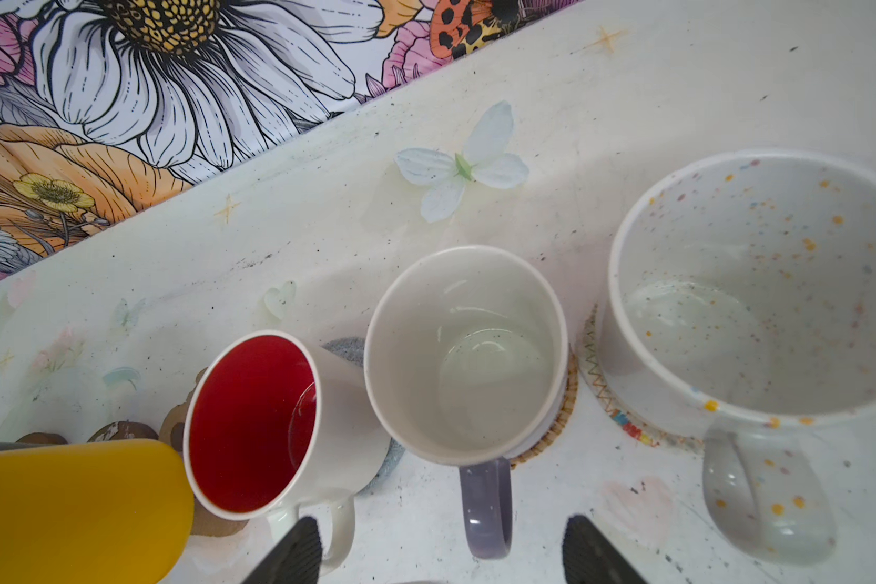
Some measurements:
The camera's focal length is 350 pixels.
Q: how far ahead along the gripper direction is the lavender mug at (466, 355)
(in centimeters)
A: About 13.3 centimeters
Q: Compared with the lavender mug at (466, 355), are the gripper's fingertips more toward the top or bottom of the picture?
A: Bottom
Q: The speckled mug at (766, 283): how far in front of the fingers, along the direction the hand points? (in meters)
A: About 0.096 meters
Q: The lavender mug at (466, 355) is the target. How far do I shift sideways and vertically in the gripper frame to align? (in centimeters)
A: Right 1.3 centimeters and down 2.7 centimeters
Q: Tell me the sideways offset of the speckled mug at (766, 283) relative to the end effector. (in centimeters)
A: Right 15.1 centimeters
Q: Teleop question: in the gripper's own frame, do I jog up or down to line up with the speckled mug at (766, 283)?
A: Up
